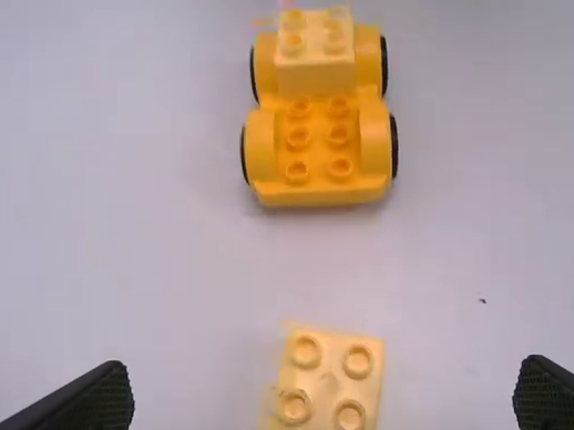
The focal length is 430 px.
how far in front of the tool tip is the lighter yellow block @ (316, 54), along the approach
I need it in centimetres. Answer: 11.2cm
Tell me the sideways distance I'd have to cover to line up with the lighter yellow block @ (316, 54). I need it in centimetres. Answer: 0.3cm to the left
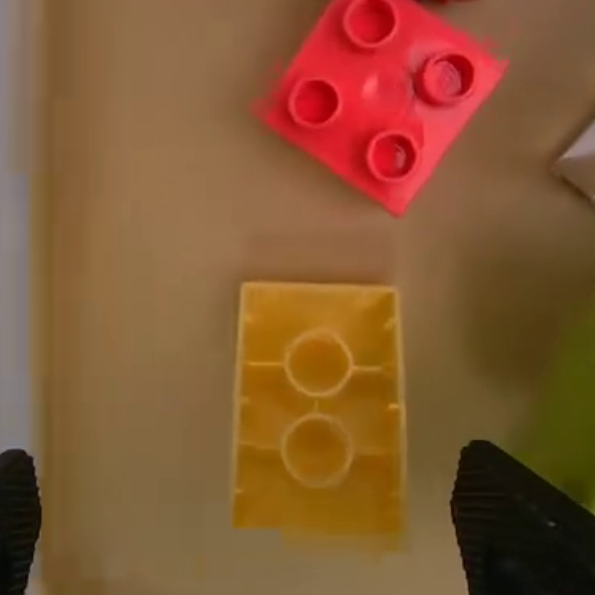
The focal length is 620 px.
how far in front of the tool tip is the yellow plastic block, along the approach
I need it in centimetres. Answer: 2.7cm
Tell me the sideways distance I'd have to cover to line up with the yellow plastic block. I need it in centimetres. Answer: 1.4cm to the right
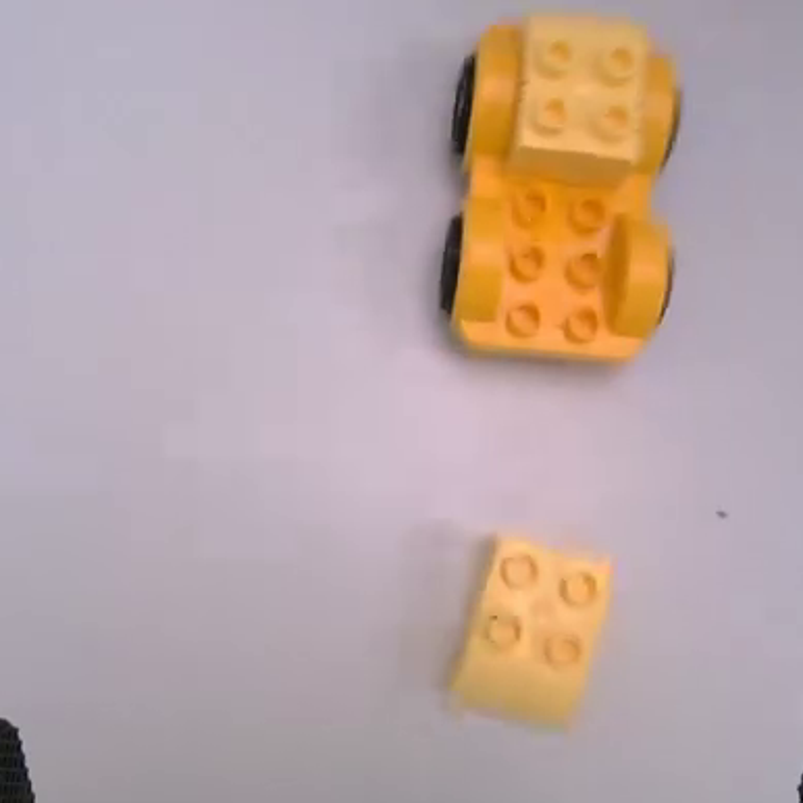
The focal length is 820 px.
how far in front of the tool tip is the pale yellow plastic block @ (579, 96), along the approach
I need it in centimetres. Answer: 15.7cm
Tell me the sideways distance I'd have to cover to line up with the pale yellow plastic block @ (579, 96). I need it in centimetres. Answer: 4.1cm to the right
